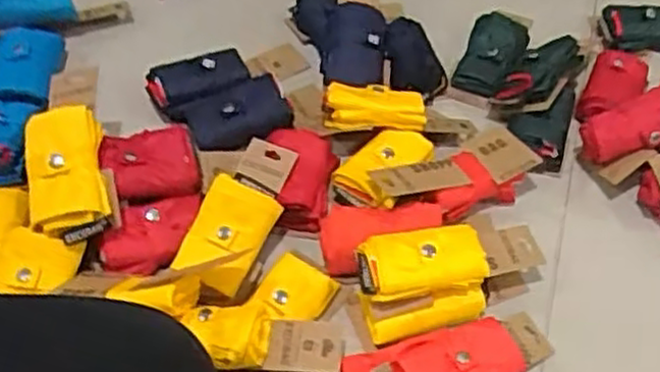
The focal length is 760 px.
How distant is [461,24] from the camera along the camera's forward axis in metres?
1.078

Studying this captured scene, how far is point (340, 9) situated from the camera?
0.804 m

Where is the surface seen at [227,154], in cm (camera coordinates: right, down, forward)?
(-9.3, -2.8, 73.6)

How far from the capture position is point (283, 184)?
2.298 ft

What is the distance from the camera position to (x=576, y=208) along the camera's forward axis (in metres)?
0.728

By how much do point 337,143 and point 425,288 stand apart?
8.32 inches

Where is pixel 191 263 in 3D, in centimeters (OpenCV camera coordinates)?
(-11.1, 6.4, 63.8)

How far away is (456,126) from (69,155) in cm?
35.7

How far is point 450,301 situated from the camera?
24.75 inches

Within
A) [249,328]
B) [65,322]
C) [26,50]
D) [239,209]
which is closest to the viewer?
[65,322]

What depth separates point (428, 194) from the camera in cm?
67.9

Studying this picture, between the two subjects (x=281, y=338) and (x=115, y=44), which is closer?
(x=281, y=338)

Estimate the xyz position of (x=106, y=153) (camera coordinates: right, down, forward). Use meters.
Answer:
(-0.187, -0.026, 0.679)

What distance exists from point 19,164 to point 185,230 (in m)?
0.148

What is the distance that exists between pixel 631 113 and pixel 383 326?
1.019ft

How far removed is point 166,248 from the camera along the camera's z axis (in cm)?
67.0

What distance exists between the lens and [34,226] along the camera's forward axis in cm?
64.8

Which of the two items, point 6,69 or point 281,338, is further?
point 6,69

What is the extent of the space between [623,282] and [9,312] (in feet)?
1.715

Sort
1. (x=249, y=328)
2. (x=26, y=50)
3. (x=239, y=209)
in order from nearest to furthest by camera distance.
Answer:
(x=249, y=328) < (x=239, y=209) < (x=26, y=50)

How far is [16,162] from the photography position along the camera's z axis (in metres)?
0.685

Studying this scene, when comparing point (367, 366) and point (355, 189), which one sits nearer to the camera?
point (367, 366)

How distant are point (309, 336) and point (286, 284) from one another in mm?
54
